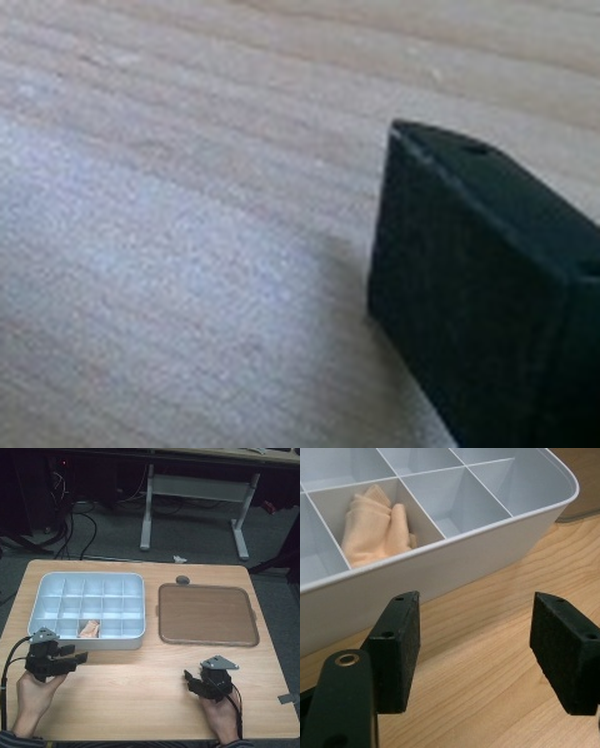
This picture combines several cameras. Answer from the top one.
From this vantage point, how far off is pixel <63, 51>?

11.9 cm

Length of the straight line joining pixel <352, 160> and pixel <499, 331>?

4.8 cm

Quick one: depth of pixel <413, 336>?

9.2 cm

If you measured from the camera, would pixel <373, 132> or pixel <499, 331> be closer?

Pixel <499, 331>

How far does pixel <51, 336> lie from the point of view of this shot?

10.2 cm

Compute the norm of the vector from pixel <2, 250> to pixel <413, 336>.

4.9 cm

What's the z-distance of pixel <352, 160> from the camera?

12.1 cm

